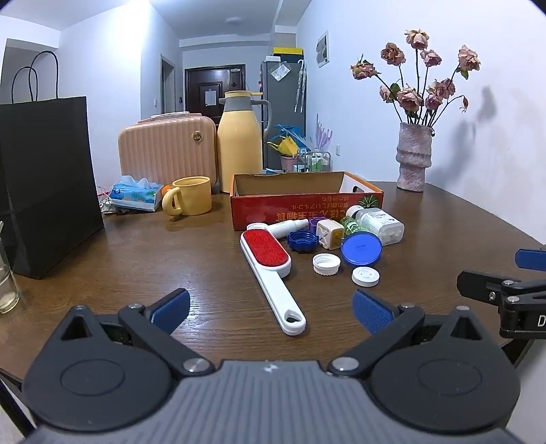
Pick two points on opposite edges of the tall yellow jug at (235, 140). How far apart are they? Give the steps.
Real size: about 13.3 cm
Edges: (217, 140), (262, 142)
Size in the image = sqrt((262 - 217)^2 + (142 - 140)^2) = 45 px
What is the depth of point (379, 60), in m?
1.196
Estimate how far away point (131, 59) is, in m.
2.103
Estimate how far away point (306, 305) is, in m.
0.301
